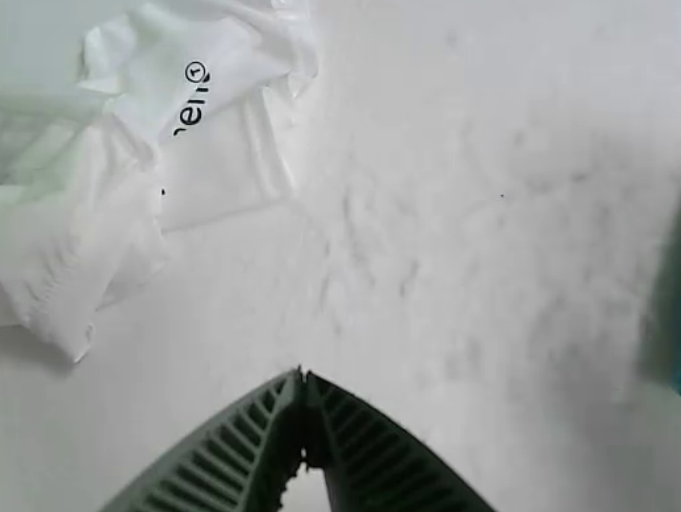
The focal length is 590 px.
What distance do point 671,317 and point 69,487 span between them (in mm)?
309

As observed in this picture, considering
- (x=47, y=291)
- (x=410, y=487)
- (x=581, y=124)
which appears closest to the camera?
(x=410, y=487)

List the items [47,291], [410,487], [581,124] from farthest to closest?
1. [581,124]
2. [47,291]
3. [410,487]

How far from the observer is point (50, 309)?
0.285 metres

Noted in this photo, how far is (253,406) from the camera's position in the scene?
0.116 meters

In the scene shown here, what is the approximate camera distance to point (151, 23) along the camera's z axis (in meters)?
0.366

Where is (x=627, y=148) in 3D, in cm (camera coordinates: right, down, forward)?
(15.0, -5.6, 31.4)

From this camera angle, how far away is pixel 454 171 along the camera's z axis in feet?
1.053

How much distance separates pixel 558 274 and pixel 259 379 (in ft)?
0.525

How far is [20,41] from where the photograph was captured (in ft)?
1.231

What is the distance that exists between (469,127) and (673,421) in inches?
6.99

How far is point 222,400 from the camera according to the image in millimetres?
300

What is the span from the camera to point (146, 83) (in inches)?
13.97

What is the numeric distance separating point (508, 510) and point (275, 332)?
0.140 metres

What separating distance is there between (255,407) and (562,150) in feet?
0.843

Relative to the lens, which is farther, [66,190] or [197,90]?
[197,90]

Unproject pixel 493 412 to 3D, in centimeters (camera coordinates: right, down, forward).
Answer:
(7.4, 7.6, 28.5)

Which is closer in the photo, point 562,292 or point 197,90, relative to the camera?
point 562,292

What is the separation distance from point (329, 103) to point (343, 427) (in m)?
0.259

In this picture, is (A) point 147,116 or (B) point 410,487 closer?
(B) point 410,487

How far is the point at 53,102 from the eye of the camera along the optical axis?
1.038ft

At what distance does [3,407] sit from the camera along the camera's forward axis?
1.022 feet

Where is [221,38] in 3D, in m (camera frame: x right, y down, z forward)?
(-0.069, -0.126, 0.350)
